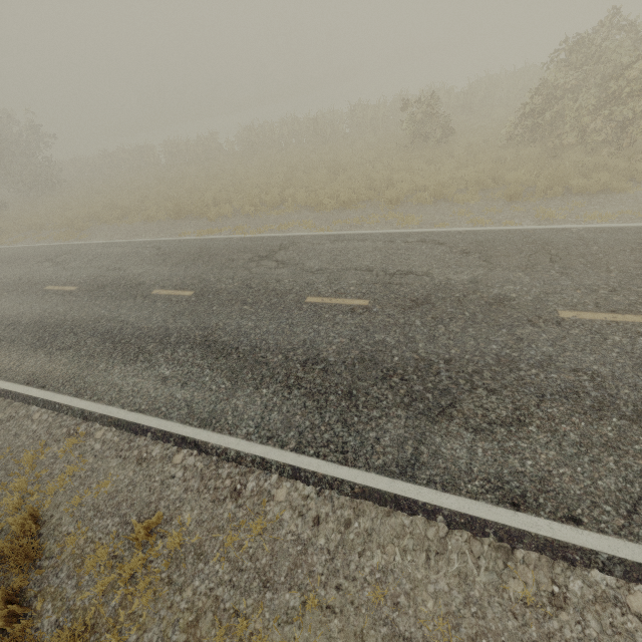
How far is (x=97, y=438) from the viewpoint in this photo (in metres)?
6.03

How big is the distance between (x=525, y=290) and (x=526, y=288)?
2.9 inches

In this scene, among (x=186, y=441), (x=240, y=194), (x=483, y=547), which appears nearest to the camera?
(x=483, y=547)

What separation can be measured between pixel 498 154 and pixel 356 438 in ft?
43.4

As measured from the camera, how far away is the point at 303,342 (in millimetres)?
6527

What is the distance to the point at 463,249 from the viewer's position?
8000mm

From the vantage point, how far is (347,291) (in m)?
7.54

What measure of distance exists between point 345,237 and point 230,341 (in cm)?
498

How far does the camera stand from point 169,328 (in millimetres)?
7879

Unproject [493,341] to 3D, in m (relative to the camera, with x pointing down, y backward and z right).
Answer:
(0.36, -5.57, 2.99)

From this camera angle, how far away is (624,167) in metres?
9.35

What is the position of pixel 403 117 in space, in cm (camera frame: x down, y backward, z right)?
(-1266, -2000, 516)

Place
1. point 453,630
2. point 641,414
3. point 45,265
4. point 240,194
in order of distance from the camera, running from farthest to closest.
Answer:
point 240,194 > point 45,265 > point 641,414 > point 453,630

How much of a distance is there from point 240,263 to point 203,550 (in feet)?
24.2

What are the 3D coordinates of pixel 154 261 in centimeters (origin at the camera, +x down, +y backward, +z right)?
(-209, -1123, -581)

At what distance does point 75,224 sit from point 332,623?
20.7 metres

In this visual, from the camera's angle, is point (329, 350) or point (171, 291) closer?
point (329, 350)

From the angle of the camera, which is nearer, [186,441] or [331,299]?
[186,441]

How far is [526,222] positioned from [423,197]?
3.46 meters

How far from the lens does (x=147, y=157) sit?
25297 millimetres

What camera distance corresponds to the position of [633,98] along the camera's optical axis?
929 centimetres

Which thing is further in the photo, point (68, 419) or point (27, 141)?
point (27, 141)
